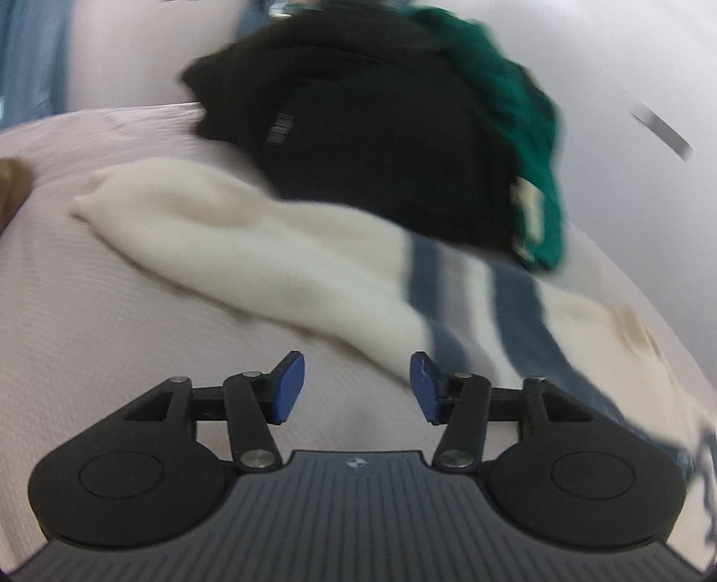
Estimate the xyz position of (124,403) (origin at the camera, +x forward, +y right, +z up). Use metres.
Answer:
(0.143, -0.136, -0.069)

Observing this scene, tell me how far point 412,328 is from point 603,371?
275 millimetres

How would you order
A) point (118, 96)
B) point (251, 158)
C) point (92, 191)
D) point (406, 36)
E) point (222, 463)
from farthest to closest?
1. point (118, 96)
2. point (251, 158)
3. point (406, 36)
4. point (92, 191)
5. point (222, 463)

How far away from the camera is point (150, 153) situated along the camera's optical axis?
0.297 metres

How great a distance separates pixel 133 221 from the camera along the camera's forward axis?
19.9cm

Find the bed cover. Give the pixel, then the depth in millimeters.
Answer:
(90, 358), 148 millimeters

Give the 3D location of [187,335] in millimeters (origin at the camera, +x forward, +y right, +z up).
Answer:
(191, -113, -34)

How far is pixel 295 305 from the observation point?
0.706 ft

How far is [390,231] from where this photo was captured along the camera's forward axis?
0.883 feet

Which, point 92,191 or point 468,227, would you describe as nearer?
point 92,191

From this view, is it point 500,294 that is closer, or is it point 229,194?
point 229,194

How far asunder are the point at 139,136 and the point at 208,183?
0.693 ft

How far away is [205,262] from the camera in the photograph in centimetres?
20.8

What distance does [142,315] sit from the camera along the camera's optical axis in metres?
0.184

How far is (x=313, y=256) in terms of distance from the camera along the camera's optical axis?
23.5cm

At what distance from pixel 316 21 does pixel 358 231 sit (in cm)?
21.0

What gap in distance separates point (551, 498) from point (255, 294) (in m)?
0.203

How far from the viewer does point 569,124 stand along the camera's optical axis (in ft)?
4.231
